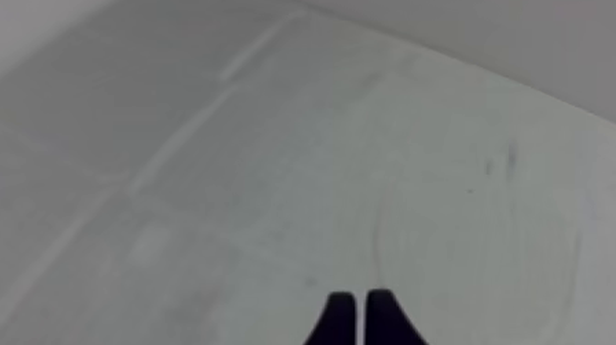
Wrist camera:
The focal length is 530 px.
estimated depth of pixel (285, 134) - 47.5 cm
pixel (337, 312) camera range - 11.0 cm
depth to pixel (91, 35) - 56.0 cm
